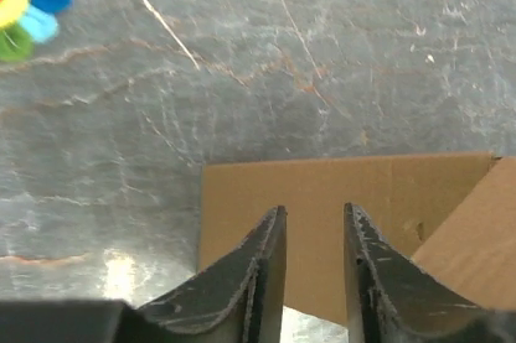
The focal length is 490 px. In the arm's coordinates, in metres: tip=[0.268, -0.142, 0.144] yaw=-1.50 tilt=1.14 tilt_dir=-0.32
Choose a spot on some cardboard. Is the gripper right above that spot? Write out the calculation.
Cardboard: at (515, 233)
Spot straight below the gripper: (154, 217)
Error right in the picture ≈ 0.012 m
Error up in the picture ≈ -0.004 m
Picture right, in the arm's axes = (cos(yaw), sin(yaw)) = (cos(-1.50), sin(-1.50)) = (0.071, -0.997)
Picture up, in the arm's axes = (-sin(yaw), cos(yaw)) = (0.997, 0.071)
Move = error right · picture right + error up · picture up = 0.012 · (0.071, -0.997) + (-0.004) · (0.997, 0.071) = (-0.003, -0.012) m
New position = tip + move = (0.268, -0.142) + (-0.003, -0.012) = (0.265, -0.154) m
Length of the move = √((-0.003)² + (-0.012)²) = 0.012 m
Lined up (within 0.02 m)? 0.012 < 0.02, so yes
